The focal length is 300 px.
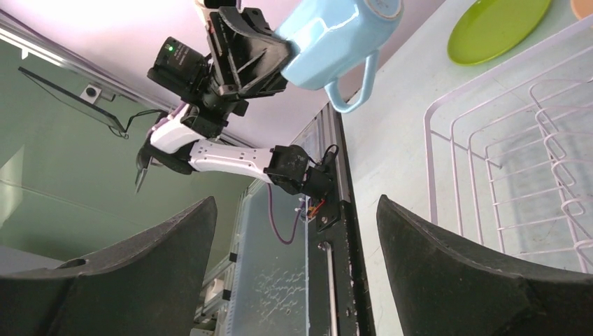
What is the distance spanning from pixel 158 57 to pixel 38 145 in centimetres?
92.6

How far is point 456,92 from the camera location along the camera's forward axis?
33.6 cm

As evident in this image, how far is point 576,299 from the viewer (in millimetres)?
46

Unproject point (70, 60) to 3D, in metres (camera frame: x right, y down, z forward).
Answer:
(-0.604, -0.284, 0.787)

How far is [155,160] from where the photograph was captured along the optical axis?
652 millimetres

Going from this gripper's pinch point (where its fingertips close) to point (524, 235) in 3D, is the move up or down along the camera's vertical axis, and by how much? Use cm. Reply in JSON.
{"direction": "down", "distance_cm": 5.5}

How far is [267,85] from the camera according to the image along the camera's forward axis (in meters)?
0.33

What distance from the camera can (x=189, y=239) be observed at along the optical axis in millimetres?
108

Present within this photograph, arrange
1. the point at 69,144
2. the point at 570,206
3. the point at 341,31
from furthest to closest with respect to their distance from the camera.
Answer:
1. the point at 69,144
2. the point at 570,206
3. the point at 341,31

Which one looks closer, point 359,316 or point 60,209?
point 359,316

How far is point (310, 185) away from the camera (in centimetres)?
64.2

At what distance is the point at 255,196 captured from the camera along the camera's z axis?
1.08 metres

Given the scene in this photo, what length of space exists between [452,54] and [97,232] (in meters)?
1.25

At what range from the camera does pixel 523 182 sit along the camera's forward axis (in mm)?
341

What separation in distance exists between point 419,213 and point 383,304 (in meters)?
0.14

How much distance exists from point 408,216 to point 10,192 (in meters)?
1.37

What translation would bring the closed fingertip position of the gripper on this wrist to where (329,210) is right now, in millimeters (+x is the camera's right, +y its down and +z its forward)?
(66, 71, 482)

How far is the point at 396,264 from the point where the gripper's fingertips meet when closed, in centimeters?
5.5

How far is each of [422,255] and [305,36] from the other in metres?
0.22

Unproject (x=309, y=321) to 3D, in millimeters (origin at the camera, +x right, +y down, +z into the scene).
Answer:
(19, 278, 544)

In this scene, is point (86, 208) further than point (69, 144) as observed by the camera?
Yes

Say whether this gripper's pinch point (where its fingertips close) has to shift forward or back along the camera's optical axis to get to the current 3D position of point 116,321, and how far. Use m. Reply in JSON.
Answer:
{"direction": "back", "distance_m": 0.084}

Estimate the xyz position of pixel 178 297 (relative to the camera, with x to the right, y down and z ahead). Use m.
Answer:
(-0.040, 0.043, 0.099)

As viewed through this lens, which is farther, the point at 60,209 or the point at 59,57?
the point at 60,209

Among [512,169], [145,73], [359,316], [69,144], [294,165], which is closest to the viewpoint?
[512,169]

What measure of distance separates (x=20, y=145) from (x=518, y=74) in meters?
1.34

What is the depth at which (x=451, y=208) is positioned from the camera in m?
0.40
